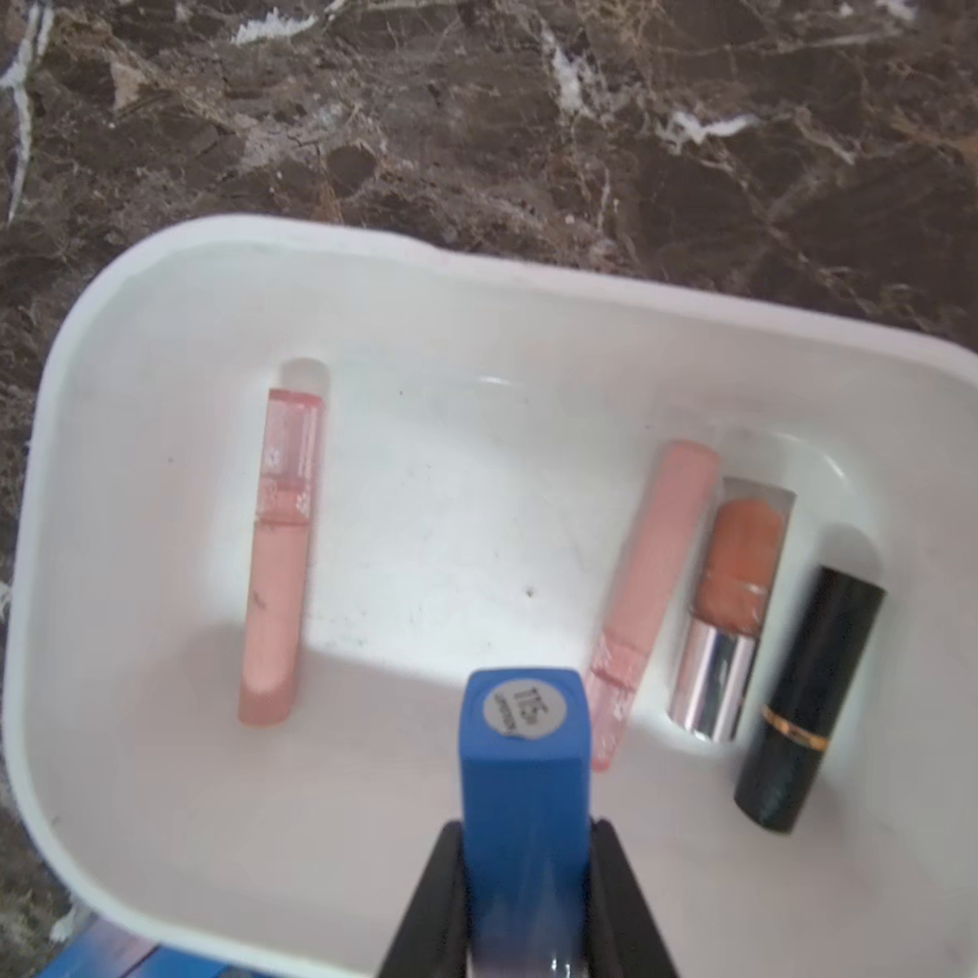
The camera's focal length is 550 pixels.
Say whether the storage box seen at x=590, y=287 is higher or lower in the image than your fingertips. higher
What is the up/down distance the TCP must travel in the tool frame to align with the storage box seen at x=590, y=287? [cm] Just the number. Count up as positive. 7.1
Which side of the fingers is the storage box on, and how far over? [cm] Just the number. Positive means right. 1.4
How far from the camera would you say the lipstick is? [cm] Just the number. 7.4
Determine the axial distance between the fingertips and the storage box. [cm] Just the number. 6.3
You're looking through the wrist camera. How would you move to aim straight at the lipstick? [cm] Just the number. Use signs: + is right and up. (0.0, 2.4)
